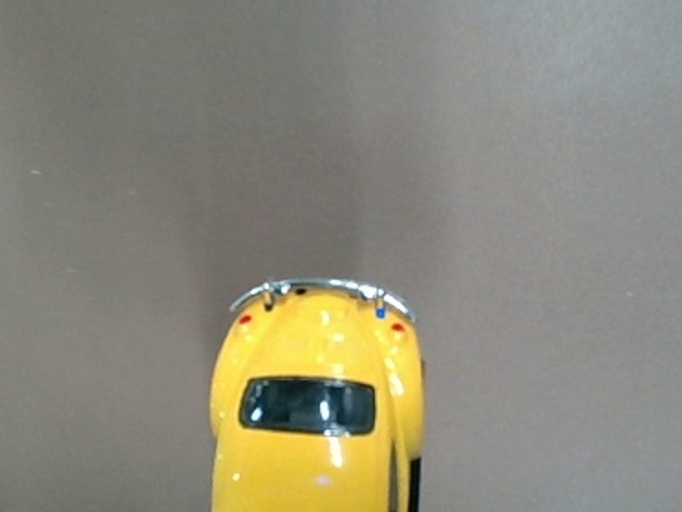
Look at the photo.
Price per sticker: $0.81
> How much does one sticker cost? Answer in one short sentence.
One sticker costs $0.81.
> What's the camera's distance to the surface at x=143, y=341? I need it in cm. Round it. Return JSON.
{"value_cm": 25}
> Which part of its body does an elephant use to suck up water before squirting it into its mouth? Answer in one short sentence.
An elephant uses its trunk to suck up water.
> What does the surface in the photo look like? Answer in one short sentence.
It is a plain, flat, greyish-brown surface.
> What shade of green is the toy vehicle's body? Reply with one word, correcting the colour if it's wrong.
Yellow
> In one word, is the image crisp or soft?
Soft
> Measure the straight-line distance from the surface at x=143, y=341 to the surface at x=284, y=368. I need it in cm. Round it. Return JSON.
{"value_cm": 13}
